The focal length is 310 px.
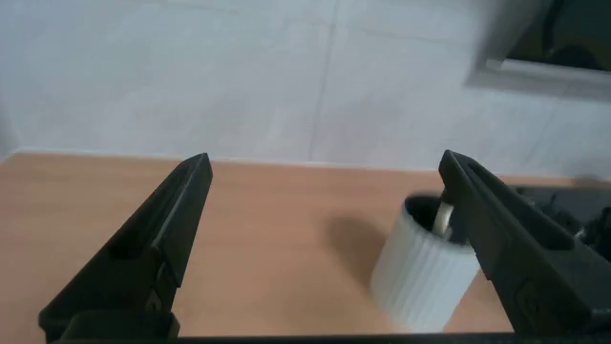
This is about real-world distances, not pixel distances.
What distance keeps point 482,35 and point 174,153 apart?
926 mm

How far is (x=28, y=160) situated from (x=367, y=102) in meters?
0.890

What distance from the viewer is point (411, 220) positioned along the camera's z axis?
46.5 centimetres

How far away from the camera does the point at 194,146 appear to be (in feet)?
2.945

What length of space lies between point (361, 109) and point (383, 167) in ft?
0.769

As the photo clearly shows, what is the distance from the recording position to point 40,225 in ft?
1.890

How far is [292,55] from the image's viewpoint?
0.794 metres

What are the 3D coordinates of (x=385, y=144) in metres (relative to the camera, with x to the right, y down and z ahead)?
(0.261, -0.095, 0.991)

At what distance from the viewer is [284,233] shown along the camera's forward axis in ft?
2.201

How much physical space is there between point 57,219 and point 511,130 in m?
1.298

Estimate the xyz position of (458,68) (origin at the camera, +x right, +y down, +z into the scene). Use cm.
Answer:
(44.6, -30.5, 87.8)

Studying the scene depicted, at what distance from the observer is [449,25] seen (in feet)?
2.645

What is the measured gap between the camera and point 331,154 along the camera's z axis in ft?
3.228

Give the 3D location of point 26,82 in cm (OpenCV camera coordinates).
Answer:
(-68.1, -22.4, 74.1)

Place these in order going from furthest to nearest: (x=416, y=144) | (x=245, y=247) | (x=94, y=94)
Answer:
(x=416, y=144)
(x=94, y=94)
(x=245, y=247)

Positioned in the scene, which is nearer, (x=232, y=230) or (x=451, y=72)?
(x=232, y=230)

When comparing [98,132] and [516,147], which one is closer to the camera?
[98,132]

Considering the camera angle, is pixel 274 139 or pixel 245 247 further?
pixel 274 139

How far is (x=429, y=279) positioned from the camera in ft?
1.543

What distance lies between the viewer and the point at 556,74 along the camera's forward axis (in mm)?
817

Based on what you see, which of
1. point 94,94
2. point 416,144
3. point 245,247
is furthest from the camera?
point 416,144

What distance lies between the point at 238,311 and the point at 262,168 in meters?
0.458

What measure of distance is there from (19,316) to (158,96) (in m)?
0.552
